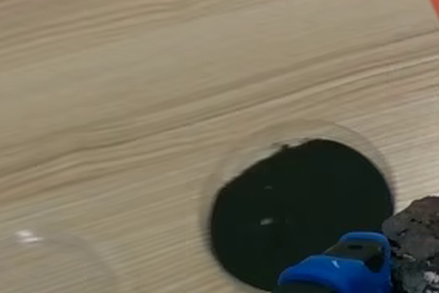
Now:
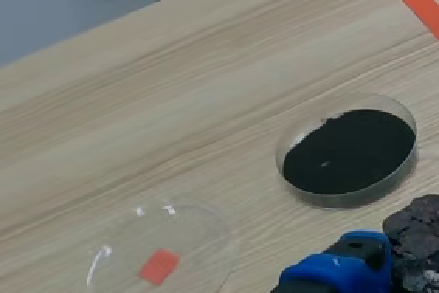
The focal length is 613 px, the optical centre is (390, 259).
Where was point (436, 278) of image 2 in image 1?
moved
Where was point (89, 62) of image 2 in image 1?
out of view
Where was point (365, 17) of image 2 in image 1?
out of view
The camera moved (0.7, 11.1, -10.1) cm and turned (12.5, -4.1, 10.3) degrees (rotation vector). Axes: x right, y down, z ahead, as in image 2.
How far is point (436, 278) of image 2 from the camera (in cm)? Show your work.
In image 1: it moved, so can't triangulate
Depth by eye ~ 13.8 cm
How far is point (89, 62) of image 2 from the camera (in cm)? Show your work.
In image 1: out of view, so can't triangulate
Depth by eye ~ 50.6 cm
